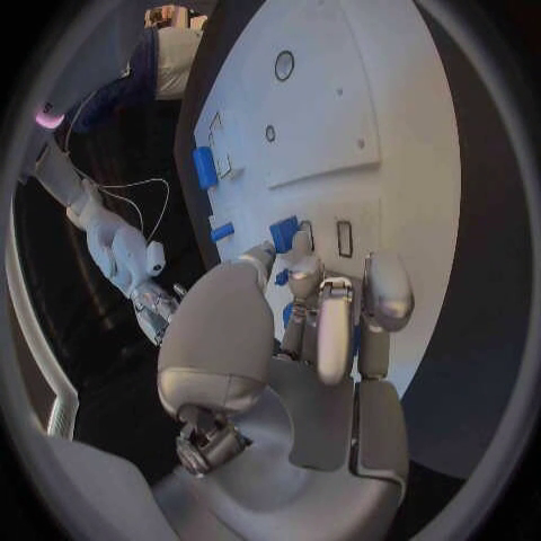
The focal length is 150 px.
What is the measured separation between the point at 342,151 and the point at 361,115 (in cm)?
2.3

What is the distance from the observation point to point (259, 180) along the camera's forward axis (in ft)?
0.531

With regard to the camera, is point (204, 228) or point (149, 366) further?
point (149, 366)

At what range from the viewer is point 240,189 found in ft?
0.653

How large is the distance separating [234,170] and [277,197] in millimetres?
69

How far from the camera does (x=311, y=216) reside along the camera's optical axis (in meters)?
0.125

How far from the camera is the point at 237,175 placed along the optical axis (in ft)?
0.624

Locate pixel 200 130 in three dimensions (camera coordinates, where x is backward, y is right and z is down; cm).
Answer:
(-22.9, -14.4, -22.0)

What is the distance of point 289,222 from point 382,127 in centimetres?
9.4

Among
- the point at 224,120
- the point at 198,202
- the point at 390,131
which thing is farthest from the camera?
the point at 198,202

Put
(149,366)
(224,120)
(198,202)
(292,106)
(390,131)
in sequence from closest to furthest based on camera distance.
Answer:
1. (390,131)
2. (292,106)
3. (224,120)
4. (198,202)
5. (149,366)

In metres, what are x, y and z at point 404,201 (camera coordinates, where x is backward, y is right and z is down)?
(-0.071, 0.081, -0.035)

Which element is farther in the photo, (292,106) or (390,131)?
(292,106)

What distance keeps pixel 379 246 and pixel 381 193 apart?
0.096 ft

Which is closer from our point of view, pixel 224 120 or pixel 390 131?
pixel 390 131

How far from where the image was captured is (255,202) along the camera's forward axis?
0.184 metres

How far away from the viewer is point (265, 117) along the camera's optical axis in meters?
0.115

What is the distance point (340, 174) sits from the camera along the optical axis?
0.096m

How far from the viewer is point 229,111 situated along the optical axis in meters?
0.145

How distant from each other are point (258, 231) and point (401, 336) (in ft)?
0.610

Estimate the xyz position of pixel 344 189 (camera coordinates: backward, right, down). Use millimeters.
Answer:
(-99, 52, -47)

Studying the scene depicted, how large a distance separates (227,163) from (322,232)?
13.8 cm

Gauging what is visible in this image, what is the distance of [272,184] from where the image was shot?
14.5cm
